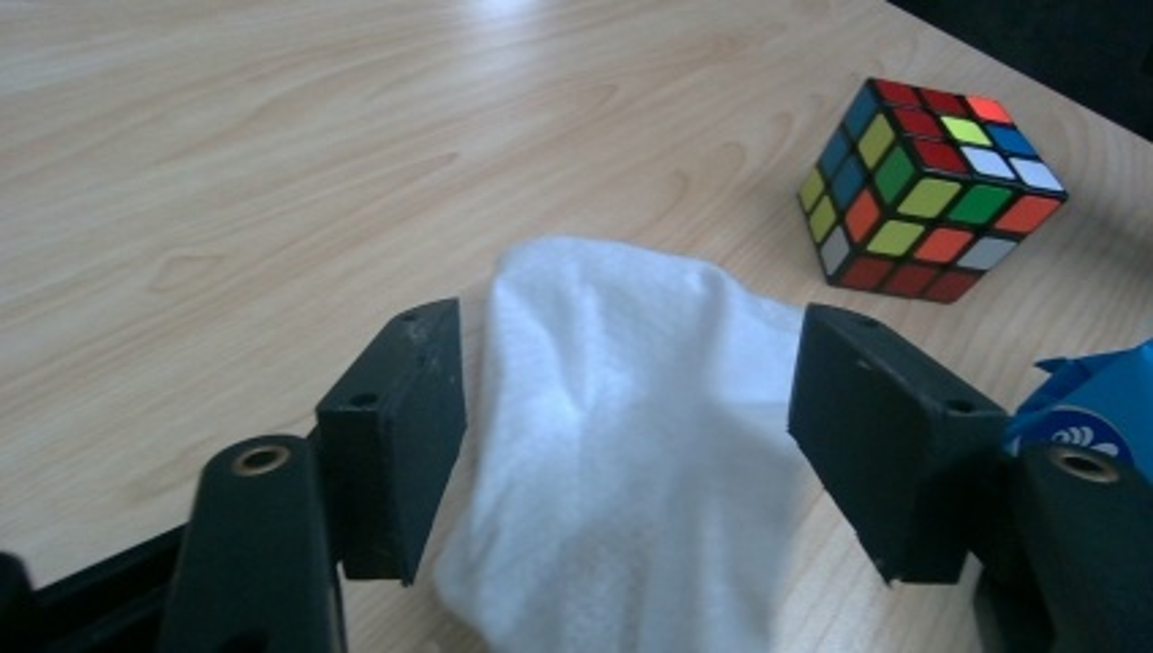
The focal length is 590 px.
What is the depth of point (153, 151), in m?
0.20
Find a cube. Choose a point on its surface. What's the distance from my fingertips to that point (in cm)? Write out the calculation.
Where the fingertips would meet: pixel (626, 366), depth: about 11.4 cm
Cube: pixel (931, 189), depth: about 18.9 cm
Ahead = object depth - fingertip depth = 18.9 - 11.4 = 7.5 cm
Right of the fingertips: about 10.5 cm
Down from the fingertips: about -5.2 cm
Distance = sqrt(ahead^2 + right^2 + down^2) = sqrt(7.5^2 + 10.5^2 + (-5.2)^2) = 13.9 cm
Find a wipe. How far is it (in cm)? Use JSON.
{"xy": [613, 550], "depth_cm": 14.4}
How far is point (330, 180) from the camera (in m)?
0.21
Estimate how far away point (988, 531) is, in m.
0.07
